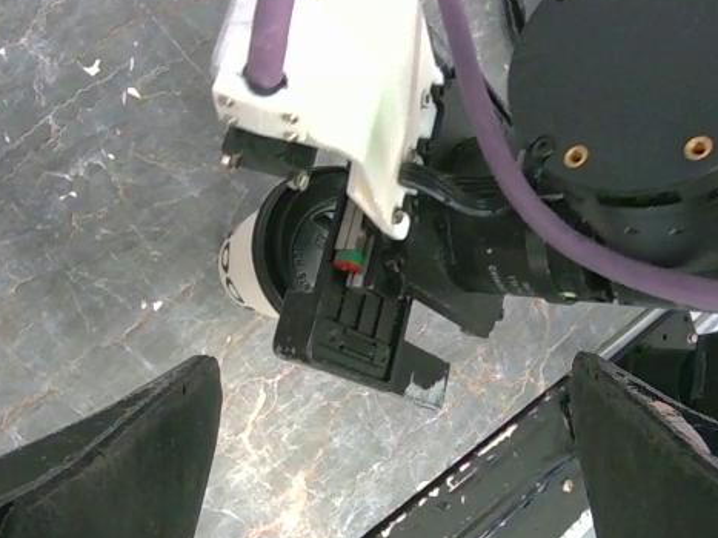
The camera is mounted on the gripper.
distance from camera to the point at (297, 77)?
16.2 cm
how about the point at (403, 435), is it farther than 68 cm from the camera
no
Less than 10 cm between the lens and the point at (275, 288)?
no
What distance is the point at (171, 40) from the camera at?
42.7 cm
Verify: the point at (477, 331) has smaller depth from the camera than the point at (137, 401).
no
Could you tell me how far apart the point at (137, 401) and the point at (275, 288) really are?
21.5 cm
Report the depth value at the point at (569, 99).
12.8 cm
